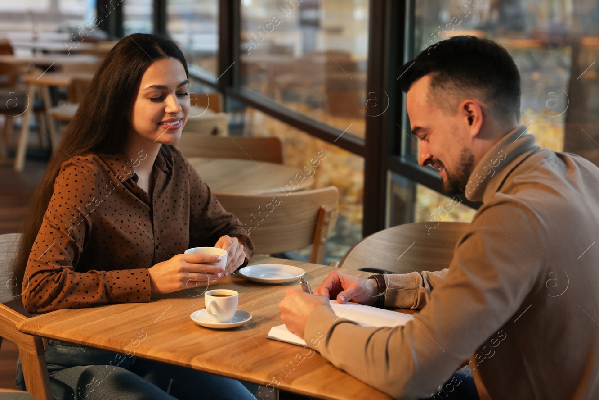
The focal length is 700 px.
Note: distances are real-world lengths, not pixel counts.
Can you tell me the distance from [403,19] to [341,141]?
801 mm

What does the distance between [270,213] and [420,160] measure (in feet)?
3.07

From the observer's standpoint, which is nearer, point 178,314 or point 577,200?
point 577,200

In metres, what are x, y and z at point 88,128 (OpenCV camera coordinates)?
(-0.53, -0.18, 1.74)

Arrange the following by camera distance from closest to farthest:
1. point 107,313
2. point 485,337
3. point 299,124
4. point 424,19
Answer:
1. point 485,337
2. point 107,313
3. point 424,19
4. point 299,124

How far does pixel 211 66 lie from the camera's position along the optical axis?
666cm

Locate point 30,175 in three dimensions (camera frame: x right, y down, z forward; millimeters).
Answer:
(-2374, -220, 6153)

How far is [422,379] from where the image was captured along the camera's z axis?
112 cm

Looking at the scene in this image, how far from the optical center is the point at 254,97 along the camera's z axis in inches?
216

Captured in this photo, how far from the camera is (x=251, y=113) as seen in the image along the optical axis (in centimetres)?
566

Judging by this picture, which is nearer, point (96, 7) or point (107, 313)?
point (107, 313)

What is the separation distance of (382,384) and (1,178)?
5.58 metres

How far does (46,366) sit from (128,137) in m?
0.61

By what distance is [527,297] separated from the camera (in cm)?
119

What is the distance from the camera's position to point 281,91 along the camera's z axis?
4.97m

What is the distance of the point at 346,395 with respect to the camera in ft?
3.73

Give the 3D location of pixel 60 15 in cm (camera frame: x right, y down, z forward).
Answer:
(-370, -286, 1075)

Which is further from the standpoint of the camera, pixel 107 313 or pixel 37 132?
pixel 37 132

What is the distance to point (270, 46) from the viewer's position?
5.18m

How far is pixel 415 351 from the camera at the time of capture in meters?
1.12

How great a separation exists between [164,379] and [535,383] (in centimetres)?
88

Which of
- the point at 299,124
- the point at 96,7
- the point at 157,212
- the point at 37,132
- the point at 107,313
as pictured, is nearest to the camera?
the point at 107,313

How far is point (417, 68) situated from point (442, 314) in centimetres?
54
